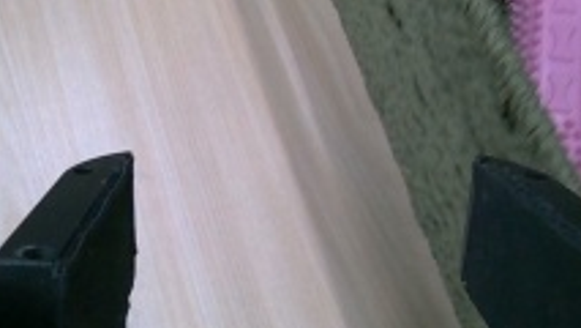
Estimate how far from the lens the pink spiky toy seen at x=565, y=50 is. Approximately 22.7 cm.
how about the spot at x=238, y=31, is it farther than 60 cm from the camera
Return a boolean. false
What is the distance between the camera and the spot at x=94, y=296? About 7.7 cm from the camera.
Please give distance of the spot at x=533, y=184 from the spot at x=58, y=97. Looks like 23.3 cm.
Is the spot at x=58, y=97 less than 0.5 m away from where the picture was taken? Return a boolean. true
